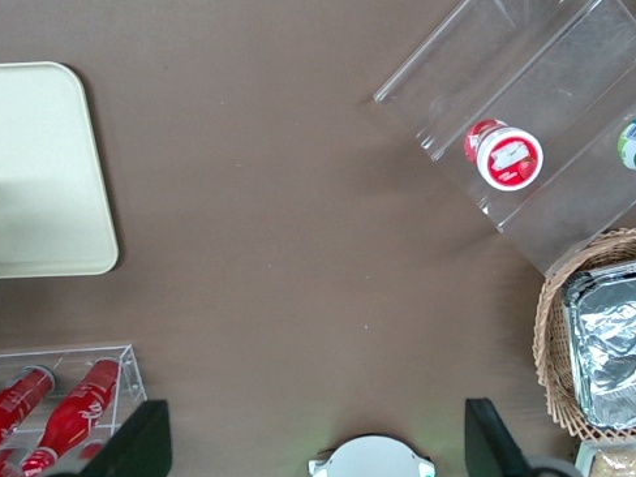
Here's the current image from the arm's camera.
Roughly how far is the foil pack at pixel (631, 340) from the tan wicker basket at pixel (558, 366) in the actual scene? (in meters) It comes to 0.097 meters.
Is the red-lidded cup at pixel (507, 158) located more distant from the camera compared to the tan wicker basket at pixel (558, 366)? No.
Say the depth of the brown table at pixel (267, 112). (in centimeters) That's 59.5 centimeters.
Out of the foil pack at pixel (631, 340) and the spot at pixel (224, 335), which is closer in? The nearer one is the foil pack at pixel (631, 340).
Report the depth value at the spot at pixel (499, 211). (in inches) I'd say 23.1 inches.
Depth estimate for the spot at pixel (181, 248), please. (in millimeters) Somewhere near 663 millimeters.
